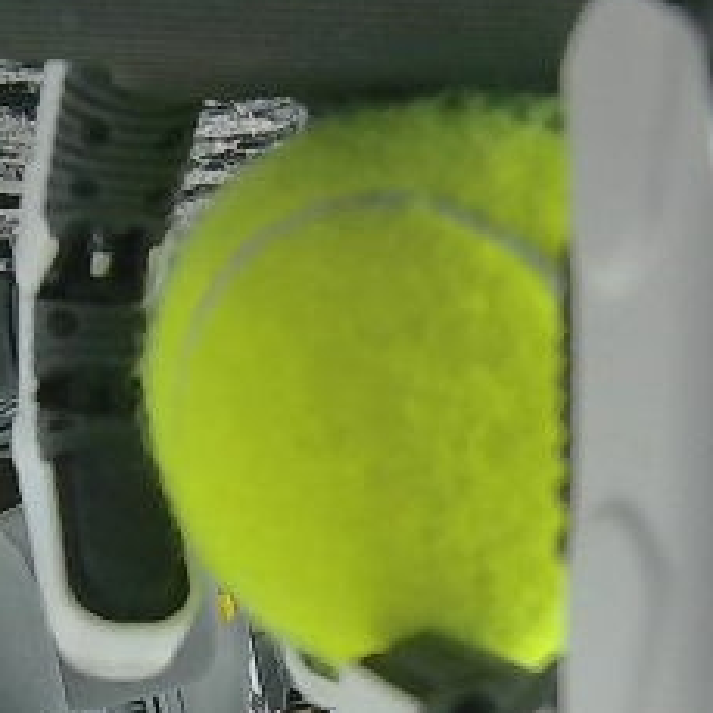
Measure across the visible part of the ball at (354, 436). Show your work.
Real size ≈ 4.3 cm
Edges: (354, 113), (354, 667)
Size in the image = 667 - 113 = 554 px
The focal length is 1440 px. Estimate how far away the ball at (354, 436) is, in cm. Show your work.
Depth = focal length * real size / size in the image = 1440 * 4.3 / 554 = 11.2 cm
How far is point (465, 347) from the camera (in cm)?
10.8
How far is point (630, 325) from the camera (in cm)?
7.6
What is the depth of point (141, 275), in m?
0.186
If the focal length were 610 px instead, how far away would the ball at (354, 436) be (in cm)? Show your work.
Depth = focal length * real size / size in the image = 610 * 4.3 / 554 = 4.7 cm
